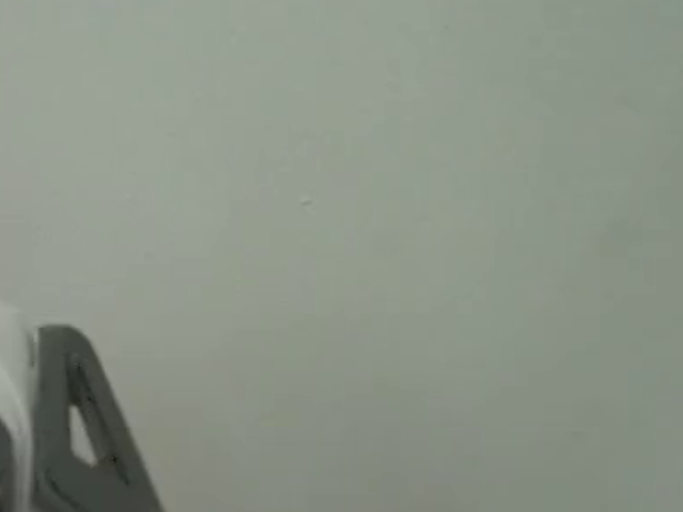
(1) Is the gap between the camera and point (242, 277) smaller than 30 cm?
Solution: Yes
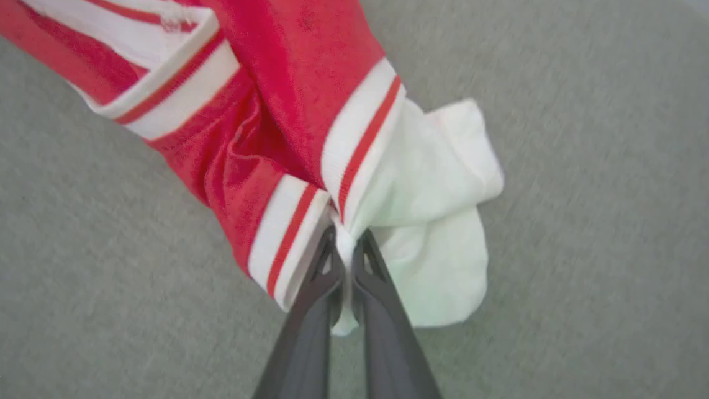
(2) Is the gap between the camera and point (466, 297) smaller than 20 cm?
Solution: Yes
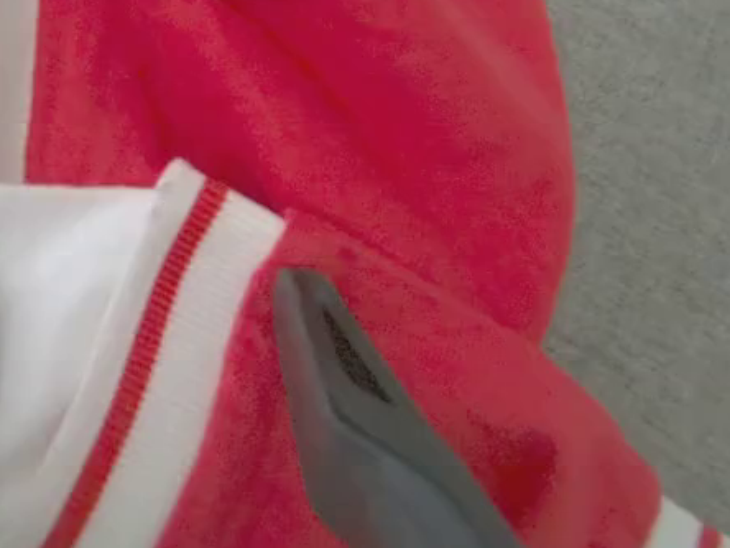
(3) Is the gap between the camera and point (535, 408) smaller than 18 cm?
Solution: Yes
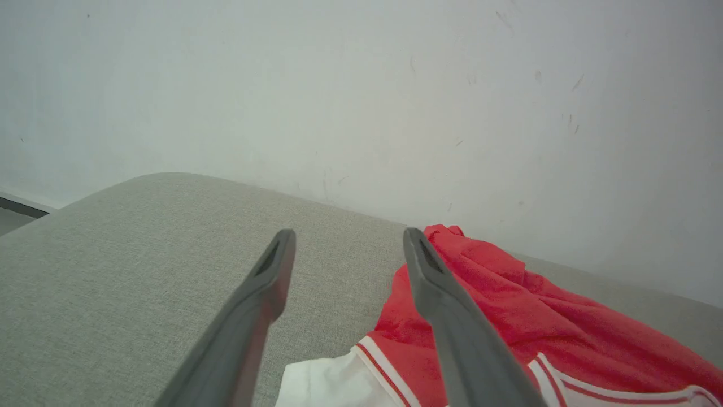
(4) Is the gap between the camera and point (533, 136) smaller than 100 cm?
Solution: Yes
